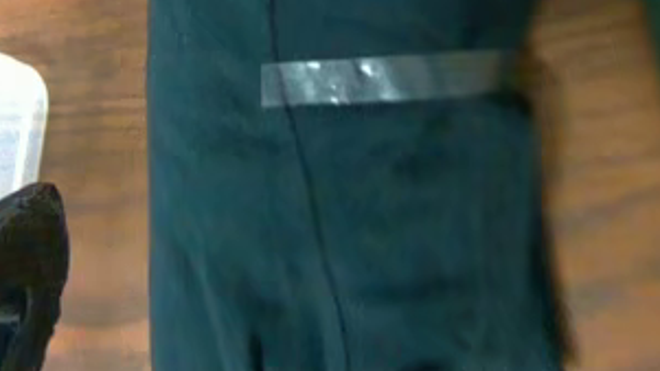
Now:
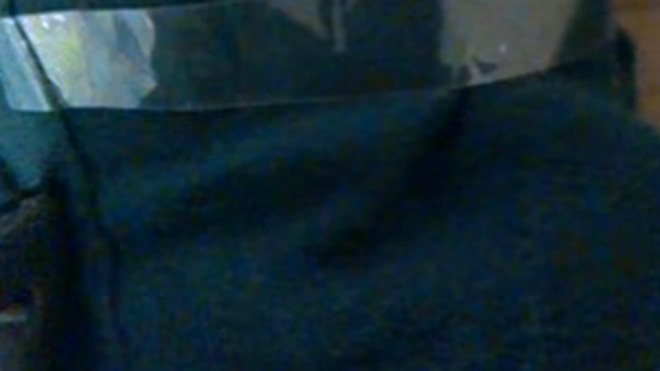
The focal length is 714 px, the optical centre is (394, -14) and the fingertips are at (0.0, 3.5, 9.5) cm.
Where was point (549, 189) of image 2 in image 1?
[483, 148]
